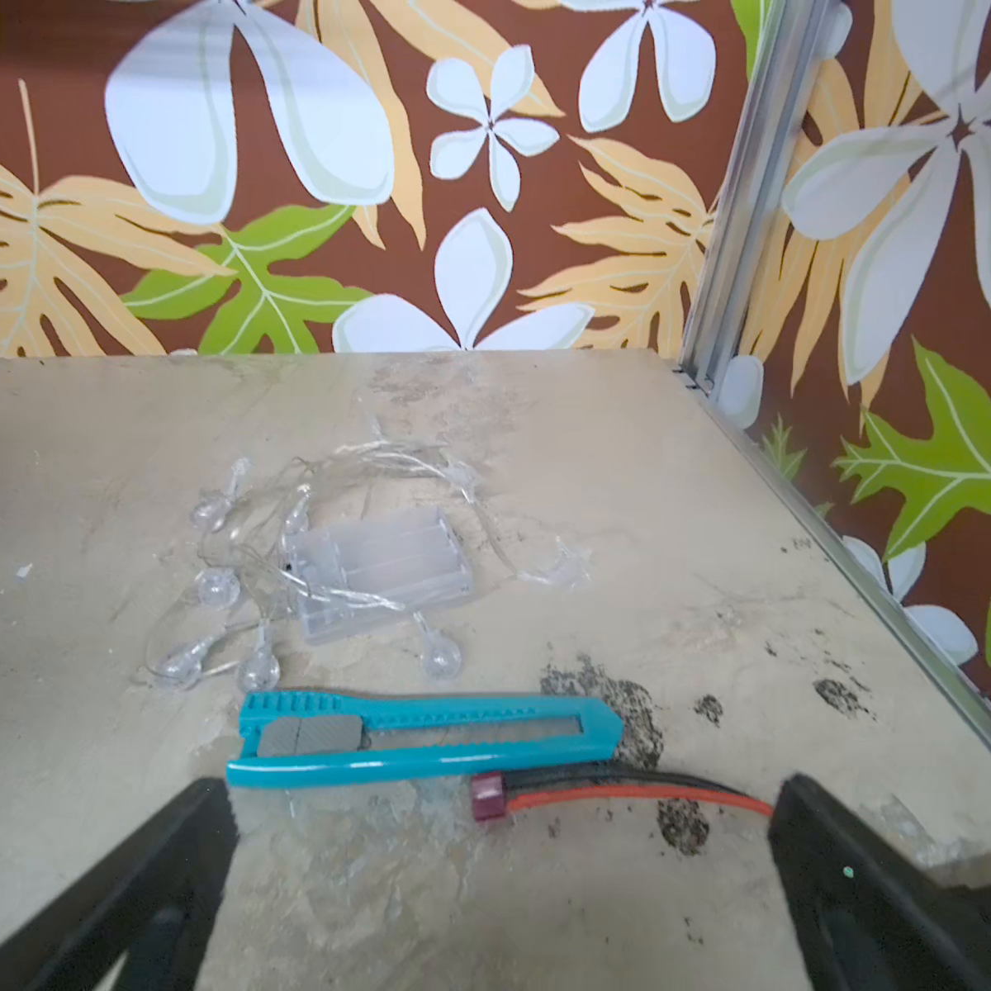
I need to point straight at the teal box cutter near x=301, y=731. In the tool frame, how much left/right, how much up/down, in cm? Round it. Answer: left 7 centimetres / down 7 centimetres
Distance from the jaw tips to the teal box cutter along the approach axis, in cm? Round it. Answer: 8 centimetres
